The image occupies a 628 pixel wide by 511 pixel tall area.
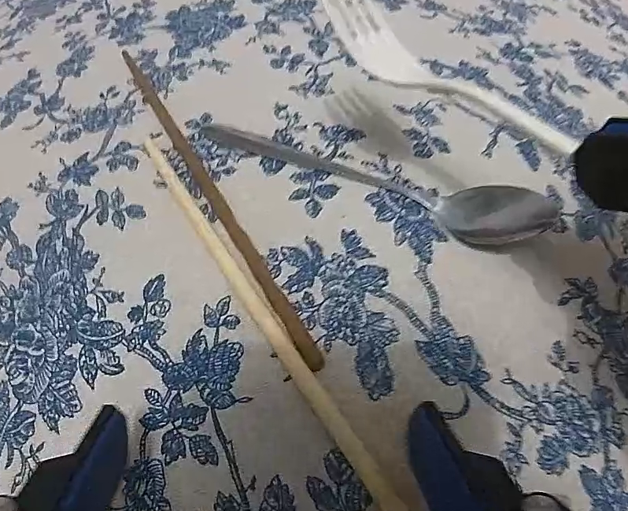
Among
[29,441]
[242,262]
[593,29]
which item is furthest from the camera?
[593,29]

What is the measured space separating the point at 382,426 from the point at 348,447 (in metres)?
0.011

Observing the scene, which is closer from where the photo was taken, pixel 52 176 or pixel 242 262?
pixel 242 262

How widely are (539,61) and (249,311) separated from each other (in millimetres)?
212

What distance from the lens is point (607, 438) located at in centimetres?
12.2

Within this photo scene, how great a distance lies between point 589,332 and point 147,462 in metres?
0.146

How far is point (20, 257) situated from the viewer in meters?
0.164

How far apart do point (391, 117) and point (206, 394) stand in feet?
0.451

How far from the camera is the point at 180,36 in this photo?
9.87 inches

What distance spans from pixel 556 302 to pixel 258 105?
0.483 feet

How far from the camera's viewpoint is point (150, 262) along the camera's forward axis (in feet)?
0.529

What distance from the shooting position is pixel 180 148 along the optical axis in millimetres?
190

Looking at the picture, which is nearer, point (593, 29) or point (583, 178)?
point (583, 178)

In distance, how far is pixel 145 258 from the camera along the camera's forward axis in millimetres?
162

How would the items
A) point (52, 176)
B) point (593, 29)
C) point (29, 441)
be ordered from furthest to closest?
point (593, 29) → point (52, 176) → point (29, 441)

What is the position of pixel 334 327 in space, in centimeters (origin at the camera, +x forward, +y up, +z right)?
(14.6, -2.2, 0.6)

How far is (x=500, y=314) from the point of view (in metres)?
0.148

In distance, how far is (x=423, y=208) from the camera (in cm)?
17.3

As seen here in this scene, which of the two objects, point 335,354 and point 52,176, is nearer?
point 335,354

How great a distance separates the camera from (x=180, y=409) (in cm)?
13.1

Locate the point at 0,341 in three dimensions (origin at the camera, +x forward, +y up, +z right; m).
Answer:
(0.143, -0.029, -0.110)

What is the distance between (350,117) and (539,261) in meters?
0.098

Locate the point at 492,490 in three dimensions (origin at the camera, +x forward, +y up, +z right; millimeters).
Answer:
(79, -43, 34)
